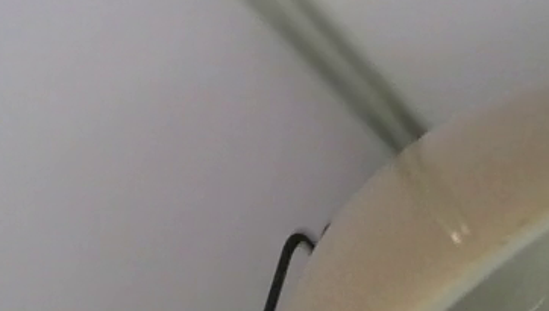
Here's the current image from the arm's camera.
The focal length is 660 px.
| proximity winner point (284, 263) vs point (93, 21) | point (93, 21) |
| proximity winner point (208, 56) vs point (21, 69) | point (21, 69) |
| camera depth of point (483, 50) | 19 inches |
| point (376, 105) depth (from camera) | 21 inches |
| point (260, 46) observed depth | 18 inches |
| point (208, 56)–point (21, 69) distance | 5 inches |
